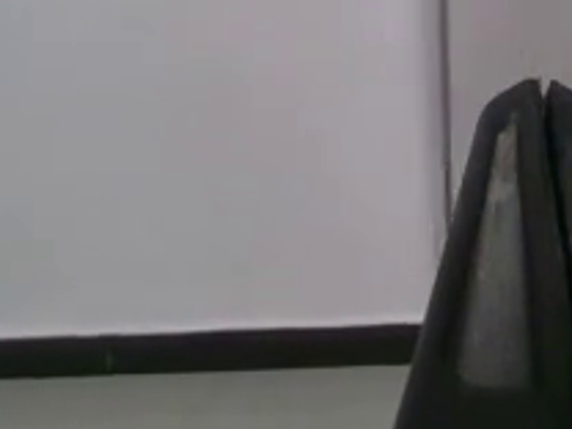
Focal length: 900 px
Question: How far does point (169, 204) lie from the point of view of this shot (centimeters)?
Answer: Its depth is about 90 cm.

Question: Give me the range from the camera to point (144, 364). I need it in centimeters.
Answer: Somewhere near 106 cm.

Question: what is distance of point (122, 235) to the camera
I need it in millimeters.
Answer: About 937 mm from the camera.

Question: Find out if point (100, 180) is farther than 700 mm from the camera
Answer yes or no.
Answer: Yes.

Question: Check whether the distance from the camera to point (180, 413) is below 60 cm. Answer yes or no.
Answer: No.

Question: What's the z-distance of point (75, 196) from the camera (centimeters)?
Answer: Depth: 91 cm.

